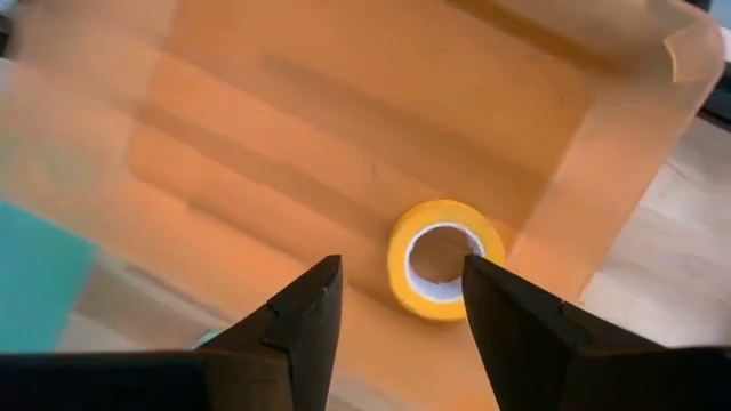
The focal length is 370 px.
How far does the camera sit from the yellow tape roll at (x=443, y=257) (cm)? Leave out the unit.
21.6
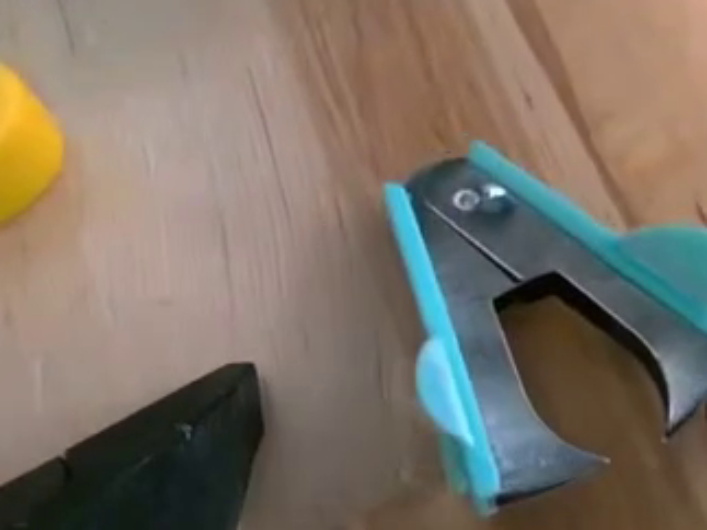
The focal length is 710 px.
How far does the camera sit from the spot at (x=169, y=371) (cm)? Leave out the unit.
10.8
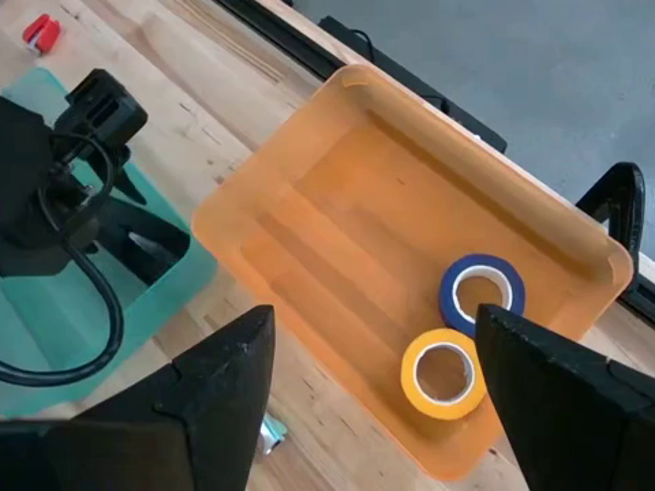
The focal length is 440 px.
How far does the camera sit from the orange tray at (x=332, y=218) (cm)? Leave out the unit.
38.3
